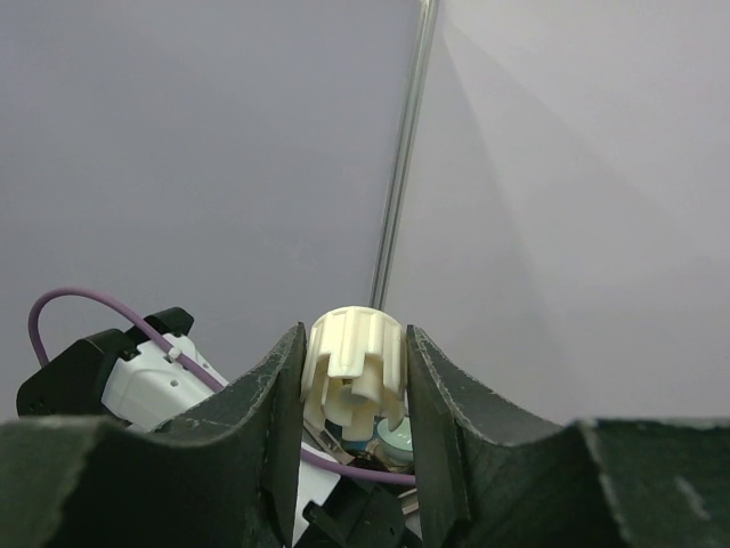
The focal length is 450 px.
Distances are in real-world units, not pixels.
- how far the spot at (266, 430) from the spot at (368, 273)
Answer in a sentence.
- The straight-line distance between the spot at (266, 430) and the spot at (368, 273) is 1.044 metres.
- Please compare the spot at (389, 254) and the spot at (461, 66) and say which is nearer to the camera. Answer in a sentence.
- The spot at (389, 254) and the spot at (461, 66) differ in depth, and the closer of them is the spot at (461, 66).
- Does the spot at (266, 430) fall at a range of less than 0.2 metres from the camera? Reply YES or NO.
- YES
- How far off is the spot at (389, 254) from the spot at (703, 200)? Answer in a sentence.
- The spot at (703, 200) and the spot at (389, 254) are 0.649 metres apart.
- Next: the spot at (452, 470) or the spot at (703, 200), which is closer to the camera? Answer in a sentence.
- Out of the spot at (452, 470) and the spot at (703, 200), closest to the camera is the spot at (452, 470).
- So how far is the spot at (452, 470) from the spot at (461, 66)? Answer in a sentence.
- In the real scene, the spot at (452, 470) and the spot at (461, 66) are separated by 0.973 metres, point to point.
